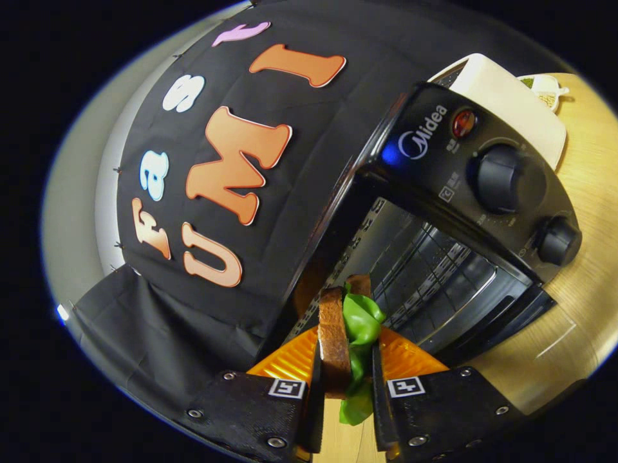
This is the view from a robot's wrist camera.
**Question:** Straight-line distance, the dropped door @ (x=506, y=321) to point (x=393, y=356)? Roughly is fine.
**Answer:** 11 centimeters

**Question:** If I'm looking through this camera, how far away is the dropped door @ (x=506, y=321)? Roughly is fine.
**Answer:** 9 centimeters

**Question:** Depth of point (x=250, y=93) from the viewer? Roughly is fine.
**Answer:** 47 centimeters

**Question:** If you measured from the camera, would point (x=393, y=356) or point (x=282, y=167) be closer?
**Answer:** point (x=393, y=356)

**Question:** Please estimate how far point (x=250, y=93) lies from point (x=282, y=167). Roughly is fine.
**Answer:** 29 centimeters

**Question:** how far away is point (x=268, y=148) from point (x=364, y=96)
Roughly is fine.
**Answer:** 30 centimeters

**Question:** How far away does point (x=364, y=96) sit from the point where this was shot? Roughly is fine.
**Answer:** 42 centimeters

